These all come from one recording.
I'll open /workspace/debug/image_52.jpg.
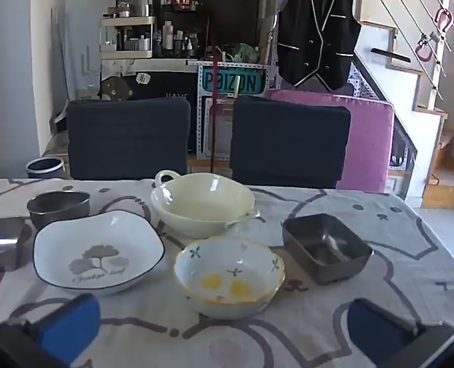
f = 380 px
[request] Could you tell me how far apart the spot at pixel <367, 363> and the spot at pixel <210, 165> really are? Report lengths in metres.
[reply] 2.00 metres.
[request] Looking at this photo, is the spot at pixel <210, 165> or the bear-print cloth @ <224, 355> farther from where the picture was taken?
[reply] The spot at pixel <210, 165>.
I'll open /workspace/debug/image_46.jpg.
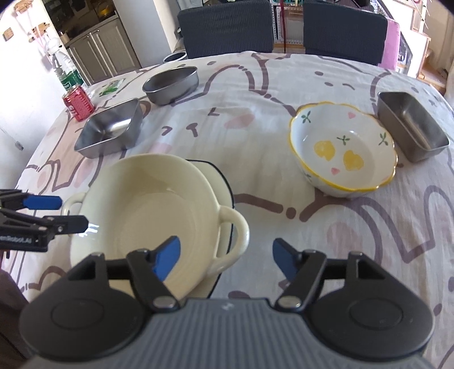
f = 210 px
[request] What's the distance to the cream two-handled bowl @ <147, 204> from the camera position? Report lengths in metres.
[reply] 0.25 metres.
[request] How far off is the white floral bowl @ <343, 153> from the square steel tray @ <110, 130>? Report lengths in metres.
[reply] 0.43 metres.
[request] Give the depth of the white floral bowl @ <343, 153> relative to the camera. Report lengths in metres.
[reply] 0.25 metres.
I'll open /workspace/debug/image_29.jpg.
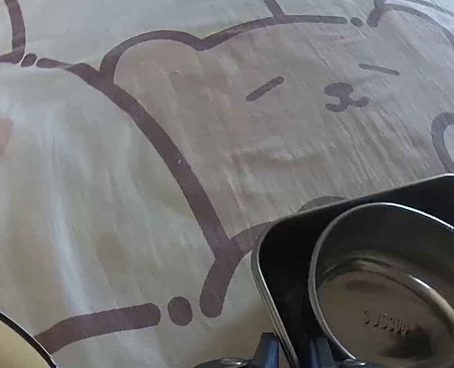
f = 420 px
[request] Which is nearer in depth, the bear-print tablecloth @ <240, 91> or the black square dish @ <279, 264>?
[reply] The black square dish.
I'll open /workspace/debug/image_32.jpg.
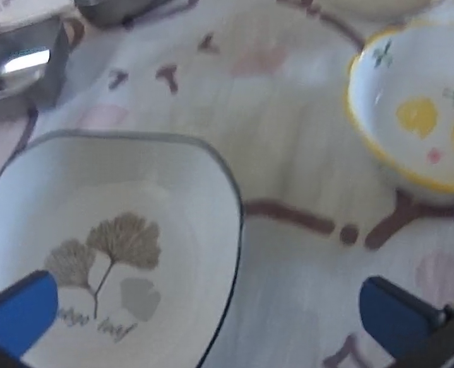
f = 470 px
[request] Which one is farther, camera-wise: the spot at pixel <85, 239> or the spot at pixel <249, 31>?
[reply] The spot at pixel <249, 31>.
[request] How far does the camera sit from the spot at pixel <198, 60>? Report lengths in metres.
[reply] 0.40 metres.
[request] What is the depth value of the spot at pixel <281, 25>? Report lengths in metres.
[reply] 0.41 metres.
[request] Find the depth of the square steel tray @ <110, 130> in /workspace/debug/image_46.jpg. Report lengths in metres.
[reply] 0.38 metres.
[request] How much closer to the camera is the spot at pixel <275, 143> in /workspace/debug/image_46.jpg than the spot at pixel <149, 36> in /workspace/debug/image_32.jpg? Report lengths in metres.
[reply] 0.14 metres.
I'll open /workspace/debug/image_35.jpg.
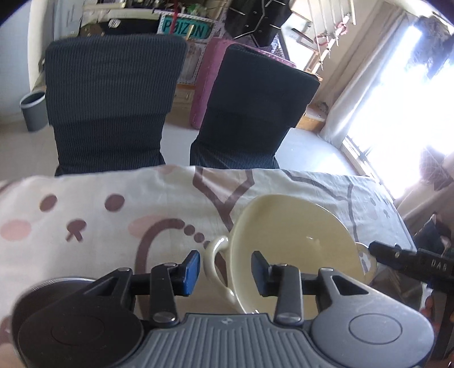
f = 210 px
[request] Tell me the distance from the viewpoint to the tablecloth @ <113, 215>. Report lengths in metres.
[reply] 0.21 metres.
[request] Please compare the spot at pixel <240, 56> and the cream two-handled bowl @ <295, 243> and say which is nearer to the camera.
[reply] The cream two-handled bowl @ <295, 243>.
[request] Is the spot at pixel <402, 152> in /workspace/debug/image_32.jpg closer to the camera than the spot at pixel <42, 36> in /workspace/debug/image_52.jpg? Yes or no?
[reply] Yes.
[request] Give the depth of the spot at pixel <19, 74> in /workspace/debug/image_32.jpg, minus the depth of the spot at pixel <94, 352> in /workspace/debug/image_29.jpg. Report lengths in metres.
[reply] 0.26 metres.
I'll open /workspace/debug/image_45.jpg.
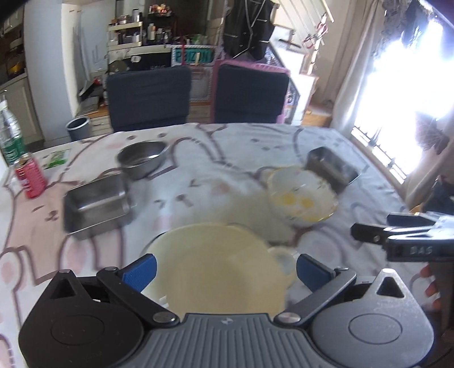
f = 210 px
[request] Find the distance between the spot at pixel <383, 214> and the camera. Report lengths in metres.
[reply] 0.45 metres.
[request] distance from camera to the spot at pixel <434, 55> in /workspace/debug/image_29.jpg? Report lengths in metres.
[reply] 0.34 metres.
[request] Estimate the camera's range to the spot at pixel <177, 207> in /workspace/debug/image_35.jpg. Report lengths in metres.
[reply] 0.24 metres.
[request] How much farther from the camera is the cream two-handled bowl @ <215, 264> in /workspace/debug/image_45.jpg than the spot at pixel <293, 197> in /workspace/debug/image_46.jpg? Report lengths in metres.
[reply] 0.06 metres.
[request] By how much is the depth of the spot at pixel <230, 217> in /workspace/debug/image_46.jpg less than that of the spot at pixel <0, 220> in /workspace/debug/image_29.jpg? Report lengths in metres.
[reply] 0.05 metres.
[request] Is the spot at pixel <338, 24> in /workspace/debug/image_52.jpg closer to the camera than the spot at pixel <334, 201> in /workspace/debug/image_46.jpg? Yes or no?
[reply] No.
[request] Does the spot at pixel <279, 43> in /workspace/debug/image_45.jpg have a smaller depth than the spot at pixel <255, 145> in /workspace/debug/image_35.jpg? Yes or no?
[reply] No.
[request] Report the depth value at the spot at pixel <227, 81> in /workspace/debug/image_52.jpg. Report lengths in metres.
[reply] 2.17 metres.
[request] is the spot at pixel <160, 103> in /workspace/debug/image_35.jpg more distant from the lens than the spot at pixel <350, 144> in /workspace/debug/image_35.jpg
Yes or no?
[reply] No.
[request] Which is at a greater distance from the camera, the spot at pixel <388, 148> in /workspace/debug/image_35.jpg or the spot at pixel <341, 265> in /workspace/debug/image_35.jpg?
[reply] The spot at pixel <388, 148> in /workspace/debug/image_35.jpg.
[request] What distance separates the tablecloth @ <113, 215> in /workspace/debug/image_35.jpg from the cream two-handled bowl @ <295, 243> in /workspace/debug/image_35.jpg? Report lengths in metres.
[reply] 0.19 metres.
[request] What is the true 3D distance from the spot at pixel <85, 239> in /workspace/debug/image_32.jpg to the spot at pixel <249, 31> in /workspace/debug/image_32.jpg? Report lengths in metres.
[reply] 0.23 metres.
